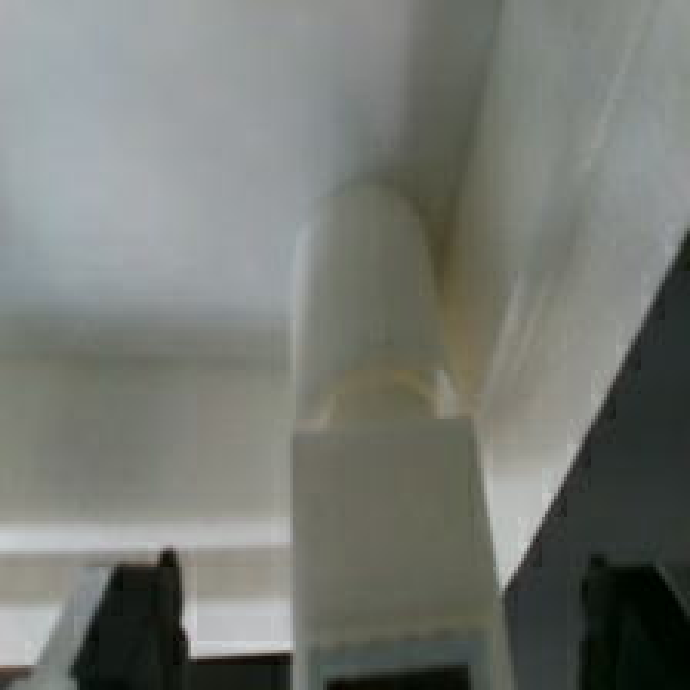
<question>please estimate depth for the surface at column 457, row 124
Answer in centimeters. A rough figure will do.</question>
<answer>Approximately 10 cm</answer>
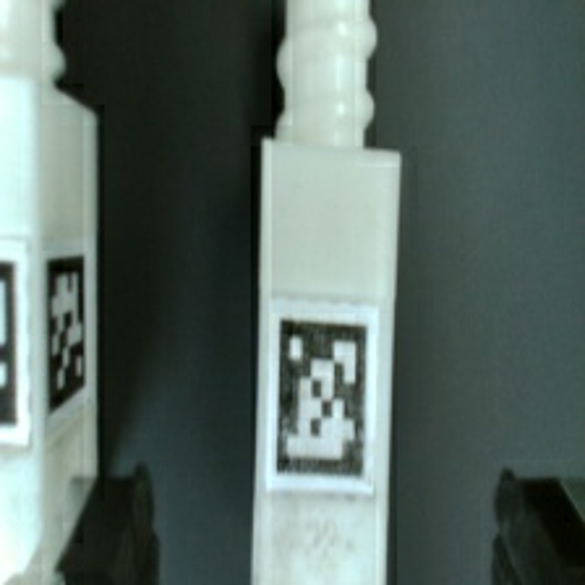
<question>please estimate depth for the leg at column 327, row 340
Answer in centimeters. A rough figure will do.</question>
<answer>Approximately 9 cm</answer>
